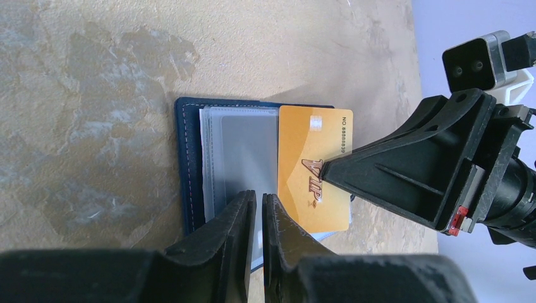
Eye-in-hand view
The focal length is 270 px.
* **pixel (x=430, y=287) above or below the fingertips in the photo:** below
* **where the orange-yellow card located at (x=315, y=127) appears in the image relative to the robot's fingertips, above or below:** above
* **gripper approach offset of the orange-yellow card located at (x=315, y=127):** 0.057 m
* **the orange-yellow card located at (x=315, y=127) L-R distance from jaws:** right: 0.037 m
